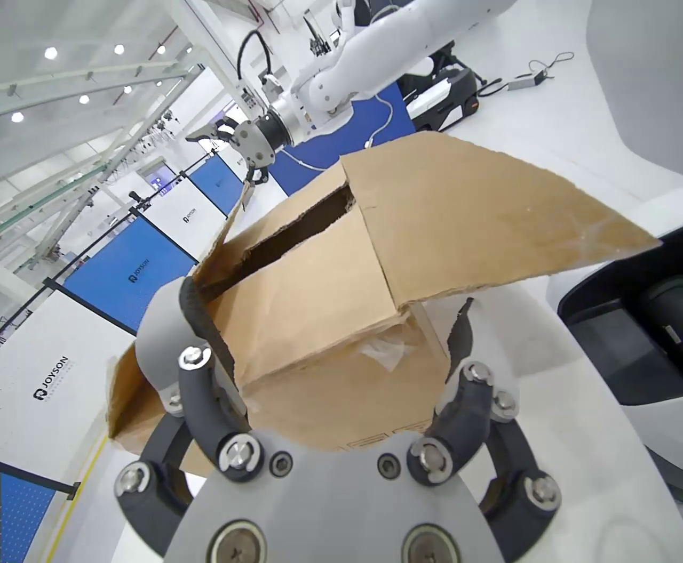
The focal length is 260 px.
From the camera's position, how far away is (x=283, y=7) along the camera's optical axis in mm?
10069

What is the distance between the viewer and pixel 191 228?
3.612 metres

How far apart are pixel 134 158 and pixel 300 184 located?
29.757ft

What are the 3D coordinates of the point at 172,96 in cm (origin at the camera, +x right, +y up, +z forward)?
(-440.4, 528.5, 667.5)

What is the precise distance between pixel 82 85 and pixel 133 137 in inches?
87.98

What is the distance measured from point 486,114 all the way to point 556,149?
0.968 m

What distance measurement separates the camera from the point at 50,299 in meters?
2.091

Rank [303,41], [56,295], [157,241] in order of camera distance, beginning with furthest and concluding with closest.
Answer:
[303,41], [157,241], [56,295]

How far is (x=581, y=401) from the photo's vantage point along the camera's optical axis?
0.236 metres

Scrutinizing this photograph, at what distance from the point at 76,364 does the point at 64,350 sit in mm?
159

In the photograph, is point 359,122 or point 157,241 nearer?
point 359,122

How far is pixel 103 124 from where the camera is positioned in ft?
22.112

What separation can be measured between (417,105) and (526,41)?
189.9 cm

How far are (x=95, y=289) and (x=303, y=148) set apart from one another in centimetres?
265.3

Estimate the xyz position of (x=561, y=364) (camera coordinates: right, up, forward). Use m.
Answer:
(0.247, -0.083, 0.263)

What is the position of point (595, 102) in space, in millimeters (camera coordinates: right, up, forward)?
(1582, 1117, 1359)

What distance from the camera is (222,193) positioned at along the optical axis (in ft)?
14.942

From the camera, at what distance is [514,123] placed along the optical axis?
1.689 metres

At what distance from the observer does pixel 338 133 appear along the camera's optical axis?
1.056 metres

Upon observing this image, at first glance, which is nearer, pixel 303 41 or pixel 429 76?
pixel 429 76

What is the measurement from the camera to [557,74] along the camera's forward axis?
1.784m

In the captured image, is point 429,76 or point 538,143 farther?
point 429,76

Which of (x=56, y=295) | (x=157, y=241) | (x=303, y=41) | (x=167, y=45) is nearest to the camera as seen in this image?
(x=56, y=295)
